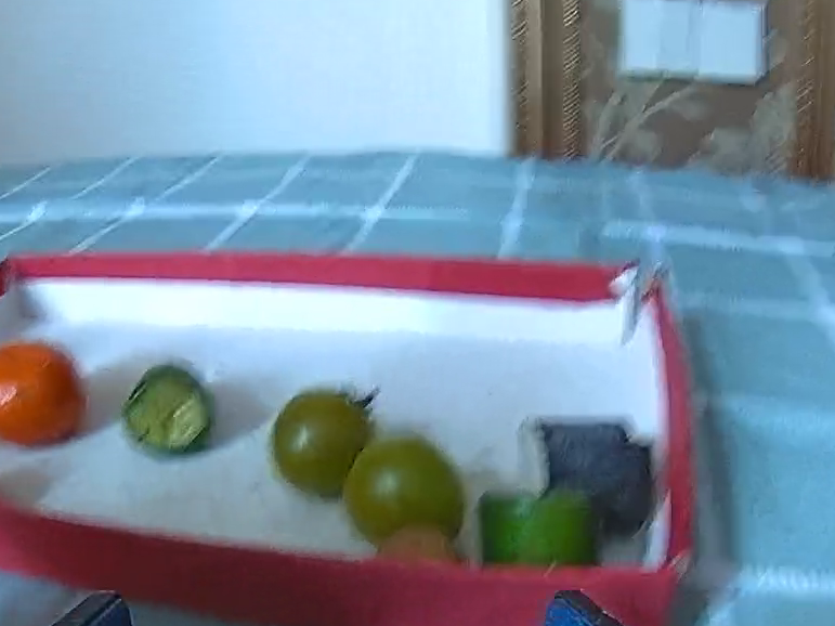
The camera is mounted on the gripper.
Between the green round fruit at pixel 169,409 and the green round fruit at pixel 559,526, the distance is 14.6 centimeters.
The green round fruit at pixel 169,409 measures 3.3 centimeters across.
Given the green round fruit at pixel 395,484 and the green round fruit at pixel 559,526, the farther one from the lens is the green round fruit at pixel 395,484.
